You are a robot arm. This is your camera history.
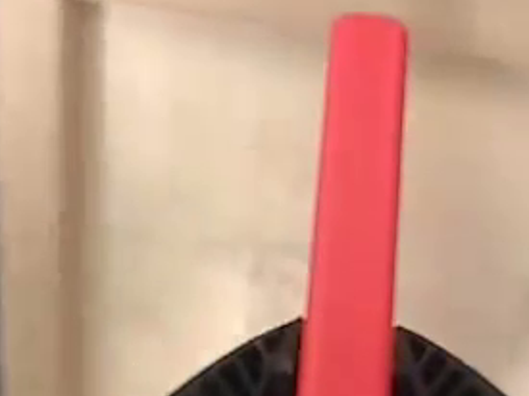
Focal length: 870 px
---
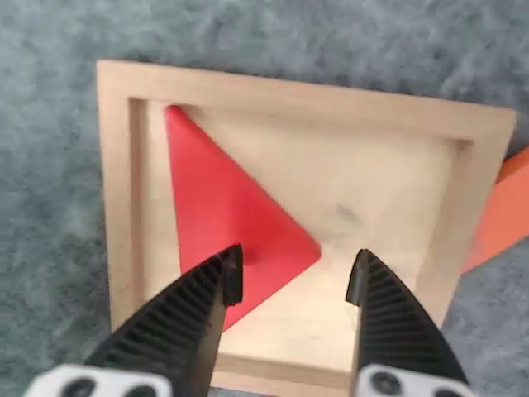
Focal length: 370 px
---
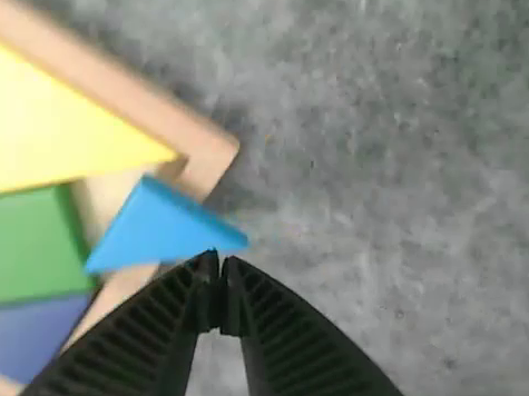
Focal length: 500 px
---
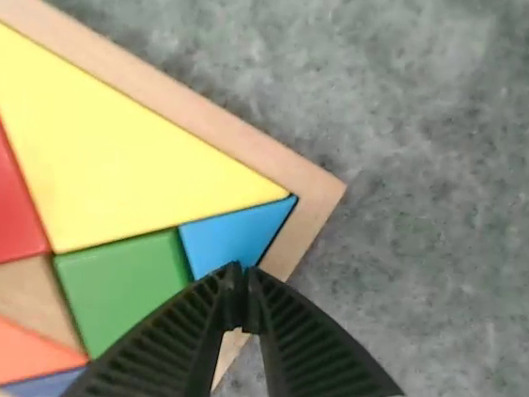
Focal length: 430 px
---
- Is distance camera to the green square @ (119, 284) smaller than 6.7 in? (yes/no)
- Yes
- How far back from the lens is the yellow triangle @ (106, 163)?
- 4.8 in
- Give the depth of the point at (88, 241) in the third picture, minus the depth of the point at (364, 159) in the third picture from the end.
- 1.3 in
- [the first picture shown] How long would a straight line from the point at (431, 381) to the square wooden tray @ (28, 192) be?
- 2.6 in
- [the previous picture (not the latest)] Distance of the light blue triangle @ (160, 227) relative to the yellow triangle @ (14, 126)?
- 1.8 in
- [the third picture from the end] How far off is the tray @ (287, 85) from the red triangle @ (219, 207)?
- 1.9 in
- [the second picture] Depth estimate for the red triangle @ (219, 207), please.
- 5.1 in
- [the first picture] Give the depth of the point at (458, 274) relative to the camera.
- 5.2 in
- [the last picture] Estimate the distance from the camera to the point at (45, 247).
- 5.0 in
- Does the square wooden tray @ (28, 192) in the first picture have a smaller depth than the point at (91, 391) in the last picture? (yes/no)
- No
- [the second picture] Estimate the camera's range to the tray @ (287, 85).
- 4.3 in
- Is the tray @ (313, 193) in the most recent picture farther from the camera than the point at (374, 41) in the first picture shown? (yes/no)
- Yes
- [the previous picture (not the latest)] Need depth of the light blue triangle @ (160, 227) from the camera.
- 5.5 in
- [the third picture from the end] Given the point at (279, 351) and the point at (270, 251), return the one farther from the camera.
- The point at (279, 351)
